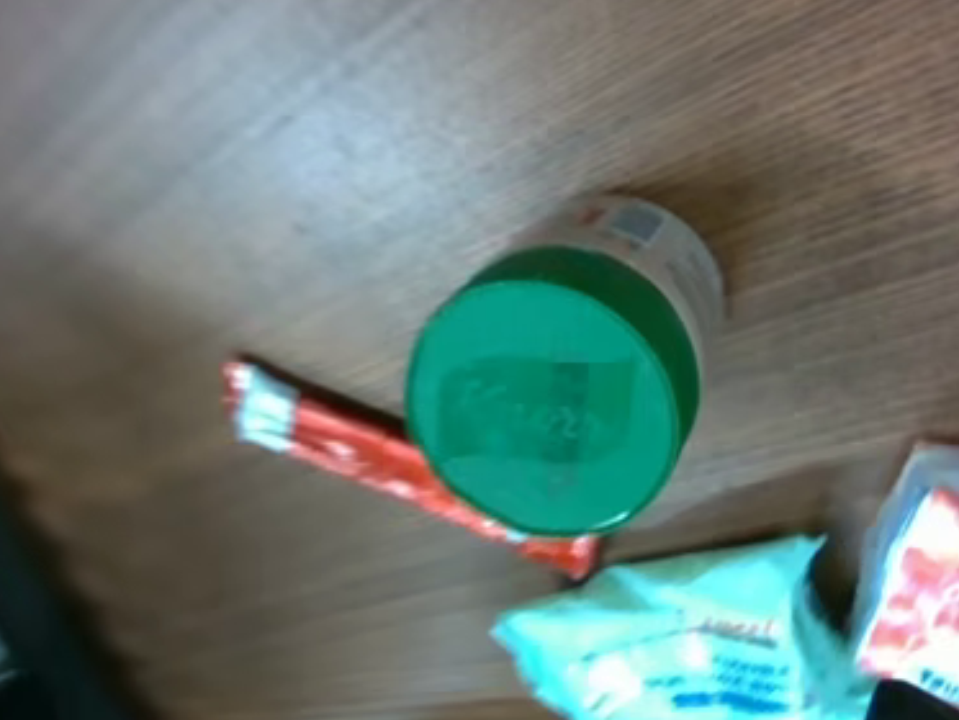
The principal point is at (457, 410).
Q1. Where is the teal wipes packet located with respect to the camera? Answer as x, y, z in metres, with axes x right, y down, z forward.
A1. (0.076, 0.082, 0.277)

